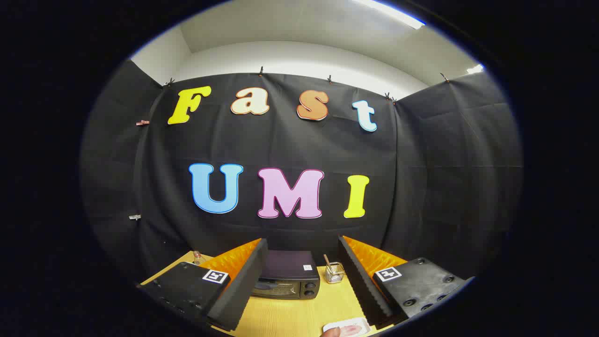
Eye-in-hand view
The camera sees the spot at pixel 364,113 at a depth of 101.6 cm.
